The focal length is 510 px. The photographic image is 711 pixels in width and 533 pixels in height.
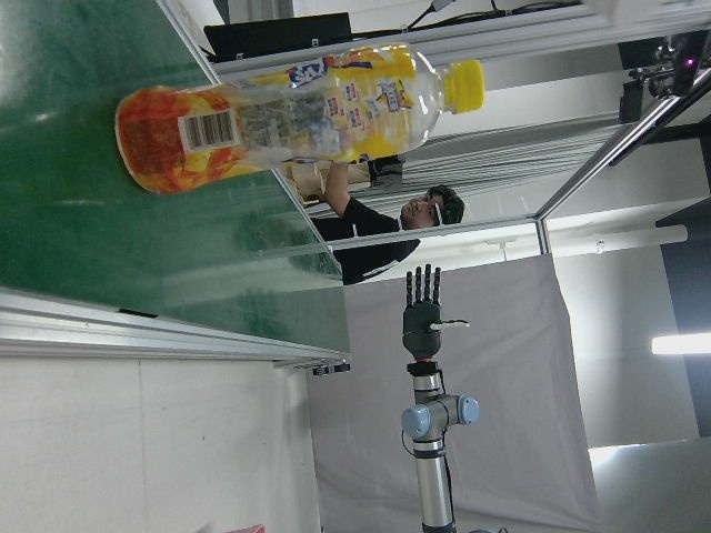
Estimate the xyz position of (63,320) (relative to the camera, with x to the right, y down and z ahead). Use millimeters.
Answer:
(-140, 26, 245)

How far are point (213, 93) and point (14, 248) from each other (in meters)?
0.146

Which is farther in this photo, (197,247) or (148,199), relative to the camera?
(197,247)

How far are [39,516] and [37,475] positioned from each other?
38 millimetres

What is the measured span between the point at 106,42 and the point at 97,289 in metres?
0.151

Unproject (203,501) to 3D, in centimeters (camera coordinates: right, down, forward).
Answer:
(-25.5, 39.1, 85.2)

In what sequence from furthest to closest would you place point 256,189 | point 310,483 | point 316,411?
point 316,411
point 310,483
point 256,189

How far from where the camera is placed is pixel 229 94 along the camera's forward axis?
0.305 meters

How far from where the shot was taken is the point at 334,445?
5.999 ft

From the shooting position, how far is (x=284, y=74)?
307mm

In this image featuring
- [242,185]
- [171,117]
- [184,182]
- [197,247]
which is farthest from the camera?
[242,185]

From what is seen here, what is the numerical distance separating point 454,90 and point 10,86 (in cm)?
23.5

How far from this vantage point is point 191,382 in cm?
86.7

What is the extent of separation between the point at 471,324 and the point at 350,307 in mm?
443

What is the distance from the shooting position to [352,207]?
86.50 inches

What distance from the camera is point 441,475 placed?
4.263ft

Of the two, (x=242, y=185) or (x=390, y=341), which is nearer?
(x=242, y=185)

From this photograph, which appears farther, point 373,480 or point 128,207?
point 373,480

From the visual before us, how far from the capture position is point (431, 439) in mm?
1308

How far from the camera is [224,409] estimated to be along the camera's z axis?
39.56 inches

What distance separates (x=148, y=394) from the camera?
717 mm

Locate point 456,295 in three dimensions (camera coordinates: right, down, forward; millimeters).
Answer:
(359, 107, 1862)

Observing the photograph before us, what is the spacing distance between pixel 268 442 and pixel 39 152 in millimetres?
1157
